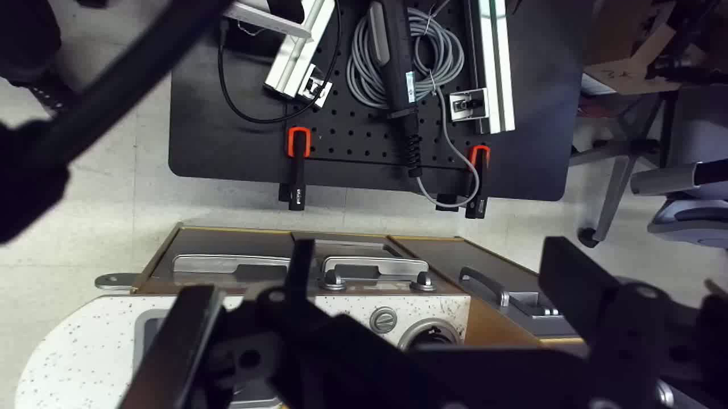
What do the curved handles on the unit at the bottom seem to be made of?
Shiny metal, or plastic that looks like it
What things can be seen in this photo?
A black table with clamps, metal rails, a coiled grey cable and a black handheld device, a kitchen-like unit with handles and a speckled white top, part of an office chair, a cardboard box, and dark gripper parts.
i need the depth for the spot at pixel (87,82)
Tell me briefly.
It's roughly 109.5 centimeters from the lens.
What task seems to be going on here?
Unclear; perhaps working with a toy kitchen
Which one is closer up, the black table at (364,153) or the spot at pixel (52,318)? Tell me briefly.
The black table at (364,153), I think.
